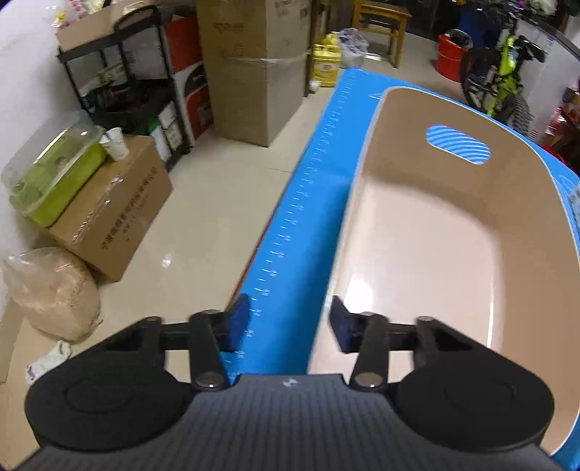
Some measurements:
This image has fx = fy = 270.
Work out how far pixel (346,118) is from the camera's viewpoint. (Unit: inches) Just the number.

14.9

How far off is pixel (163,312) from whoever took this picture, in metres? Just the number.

0.670

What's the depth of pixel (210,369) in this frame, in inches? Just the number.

2.4

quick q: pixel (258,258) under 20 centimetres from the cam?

No.

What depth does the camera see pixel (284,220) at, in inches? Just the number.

10.8

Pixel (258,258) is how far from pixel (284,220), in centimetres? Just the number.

4.9

